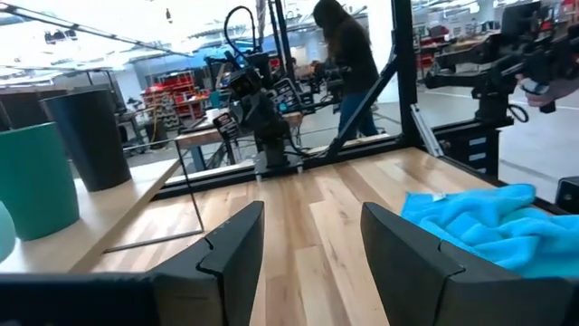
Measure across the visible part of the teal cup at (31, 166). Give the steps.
Actual size ≈ 10.3 cm
Edge pixels: (23, 127), (46, 234)
Size in pixels = √((46 - 23)² + (234 - 127)²) = 109 px
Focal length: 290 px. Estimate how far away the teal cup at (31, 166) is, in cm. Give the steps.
Distance from the camera = focal length · actual size / size in pixels = 290 · 10.3 / 109 = 27.4 cm
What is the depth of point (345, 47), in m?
1.950
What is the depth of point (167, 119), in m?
5.300
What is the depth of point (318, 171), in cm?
74.0
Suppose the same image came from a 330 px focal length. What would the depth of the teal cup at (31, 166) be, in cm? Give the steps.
Distance from the camera = focal length · actual size / size in pixels = 330 · 10.3 / 109 = 31.2 cm
